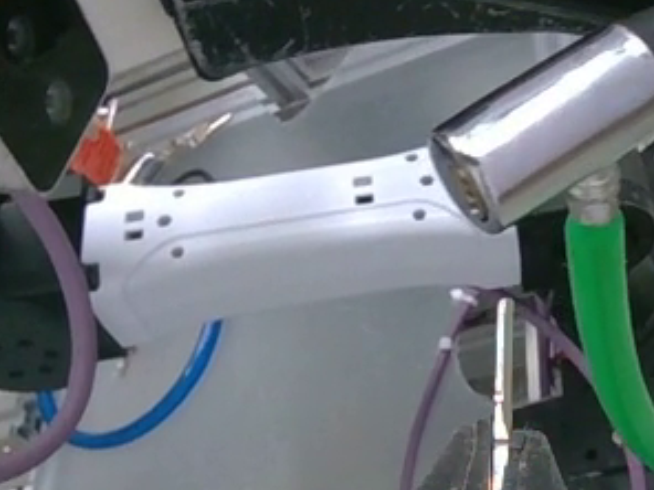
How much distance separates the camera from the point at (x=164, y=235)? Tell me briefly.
Maybe 0.460 meters.
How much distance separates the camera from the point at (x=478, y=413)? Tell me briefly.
Maybe 0.556 meters.
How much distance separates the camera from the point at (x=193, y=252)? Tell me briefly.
Maybe 0.453 meters.
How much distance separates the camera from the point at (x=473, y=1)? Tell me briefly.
Maybe 0.201 meters.
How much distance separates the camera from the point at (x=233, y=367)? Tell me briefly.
Maybe 0.691 meters.
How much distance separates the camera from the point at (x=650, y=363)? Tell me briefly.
Maybe 0.504 meters.
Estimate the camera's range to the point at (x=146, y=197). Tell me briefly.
Somewhere near 0.478 meters.
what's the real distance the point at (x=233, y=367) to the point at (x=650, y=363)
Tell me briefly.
Approximately 0.304 meters.
